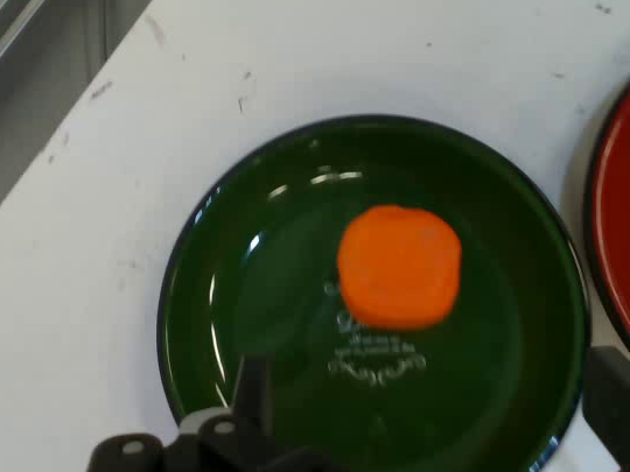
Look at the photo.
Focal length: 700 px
Between the spot at pixel (610,265) and the spot at pixel (268,63), the object deeper in the scene is the spot at pixel (268,63).
The 3D distance between the spot at pixel (368,409) and the spot at pixel (333,339) comes to 4 cm.
Taking depth into account, the spot at pixel (610,265) and the spot at pixel (138,284) are 26 cm apart.
Looking through the camera, the spot at pixel (333,339) is about 39 cm away.
The spot at pixel (368,409) appears at a camera distance of 38 cm.
Measured from the camera, the spot at pixel (442,166) is 39 cm away.
From the viewpoint of this photo, the spot at pixel (138,284) is 42 cm away.
In camera coordinates, the spot at pixel (72,328) has a depth of 42 cm.
